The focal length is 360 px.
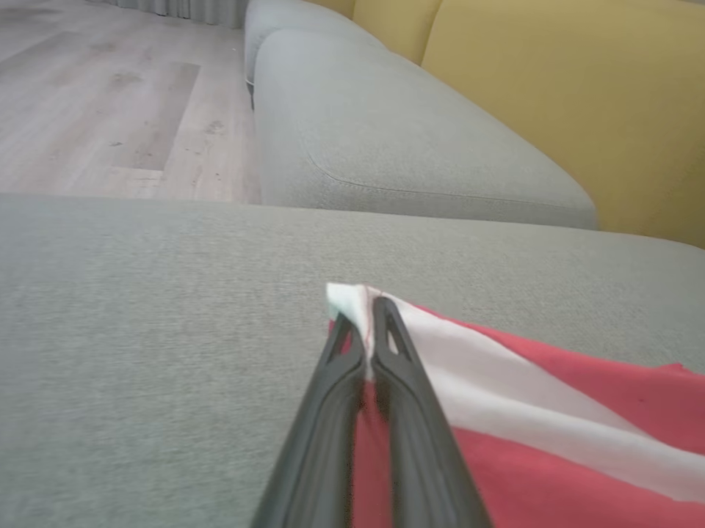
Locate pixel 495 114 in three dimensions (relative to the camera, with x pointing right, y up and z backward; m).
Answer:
(0.398, 0.415, -0.994)

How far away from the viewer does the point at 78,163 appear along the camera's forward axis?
971 millimetres

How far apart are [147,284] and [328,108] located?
1.689 feet

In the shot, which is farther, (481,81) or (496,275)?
(481,81)

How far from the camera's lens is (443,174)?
52.6 cm

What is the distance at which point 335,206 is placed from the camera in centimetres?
47.6

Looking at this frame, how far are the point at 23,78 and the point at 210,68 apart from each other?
82.4 centimetres

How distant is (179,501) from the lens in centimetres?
12.5

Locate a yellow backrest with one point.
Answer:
(632, 110)

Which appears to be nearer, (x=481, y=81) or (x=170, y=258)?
(x=170, y=258)

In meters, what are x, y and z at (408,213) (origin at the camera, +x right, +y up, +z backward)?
(0.078, 0.070, -0.495)

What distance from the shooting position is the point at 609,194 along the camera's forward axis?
667mm

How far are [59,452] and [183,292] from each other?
0.303ft

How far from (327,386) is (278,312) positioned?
13.4cm

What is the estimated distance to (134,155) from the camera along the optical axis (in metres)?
1.06

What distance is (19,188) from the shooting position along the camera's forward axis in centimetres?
84.3

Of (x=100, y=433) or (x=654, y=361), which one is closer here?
(x=100, y=433)

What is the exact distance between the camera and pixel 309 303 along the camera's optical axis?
214 millimetres
